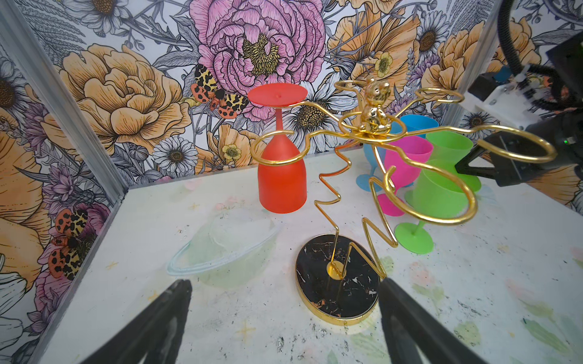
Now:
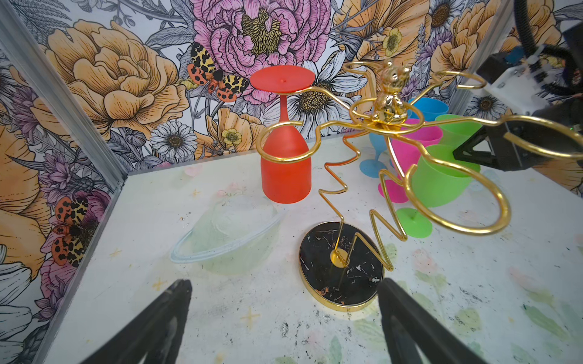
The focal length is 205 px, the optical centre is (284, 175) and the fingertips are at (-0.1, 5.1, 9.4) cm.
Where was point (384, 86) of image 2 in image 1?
[369, 100]
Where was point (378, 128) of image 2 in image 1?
[365, 137]
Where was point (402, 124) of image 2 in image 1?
[387, 134]
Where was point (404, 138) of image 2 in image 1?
[387, 145]
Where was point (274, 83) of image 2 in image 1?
[269, 98]
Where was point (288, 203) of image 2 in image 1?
[284, 213]
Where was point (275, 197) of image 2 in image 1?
[271, 207]
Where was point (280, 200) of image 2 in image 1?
[276, 210]
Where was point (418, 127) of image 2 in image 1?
[400, 136]
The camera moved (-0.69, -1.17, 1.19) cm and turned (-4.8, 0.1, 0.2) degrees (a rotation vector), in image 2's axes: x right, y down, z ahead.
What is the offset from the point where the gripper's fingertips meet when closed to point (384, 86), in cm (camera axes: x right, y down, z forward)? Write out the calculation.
Match in image 1: (369, 100)
Lens distortion: small
Corrected for the turn = (369, 100) rotated by (4.8, -0.1, -0.2) degrees = (371, 80)
Parallax in x = 371 - 384 = -13 px
Pixels from centre = 371 - 284 = 87 px
Depth = (focal length · move right - pixels from centre · move ahead) / parallax = (205 · (-0.69) - 87 · 1.19) / (-13) = (-141.45 - 103.53) / (-13) = -244.98 / (-13) = 18.8 cm
Right of the camera ≈ 9.2 cm
Down from the camera ≈ -7.6 cm
From the fingertips = (right, down, depth) - fingertips = (9.2, -7.6, 18.8) - (-0.1, 5.1, 9.4) = (9.3, -12.7, 9.4) cm
Between the fingers? no
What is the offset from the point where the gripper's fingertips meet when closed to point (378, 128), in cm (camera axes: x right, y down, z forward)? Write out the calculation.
Match in image 1: (365, 137)
Lens distortion: small
Corrected for the turn = (365, 137) rotated by (4.8, -0.1, -0.2) degrees = (366, 119)
Parallax in x = 366 - 378 = -12 px
Pixels from centre = 366 - 284 = 82 px
Depth = (focal length · move right - pixels from centre · move ahead) / parallax = (205 · (-0.69) - 82 · 1.19) / (-12) = (-141.45 - 97.58) / (-12) = -239.03 / (-12) = 19.9 cm
Right of the camera ≈ 9.2 cm
Down from the camera ≈ -4.3 cm
From the fingertips = (right, down, depth) - fingertips = (9.2, -4.3, 19.9) - (-0.1, 5.1, 9.4) = (9.3, -9.4, 10.5) cm
Between the fingers? no
